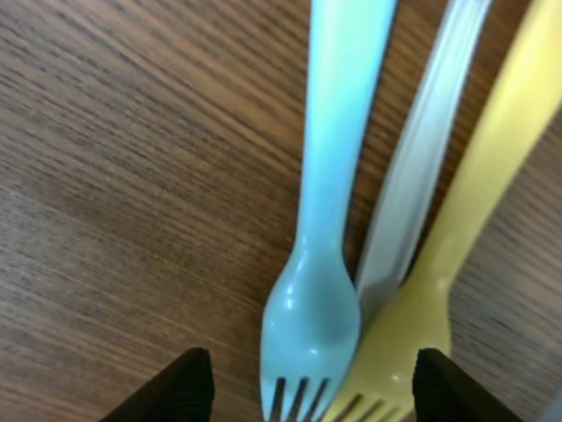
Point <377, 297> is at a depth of 11.5 centimetres.
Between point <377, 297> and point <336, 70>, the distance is 6.1 centimetres.
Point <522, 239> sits 11.8 centimetres from the camera.
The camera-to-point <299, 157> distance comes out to 10.8 centimetres.
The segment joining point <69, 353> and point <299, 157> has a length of 8.1 centimetres.
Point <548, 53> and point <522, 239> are 5.1 centimetres apart.
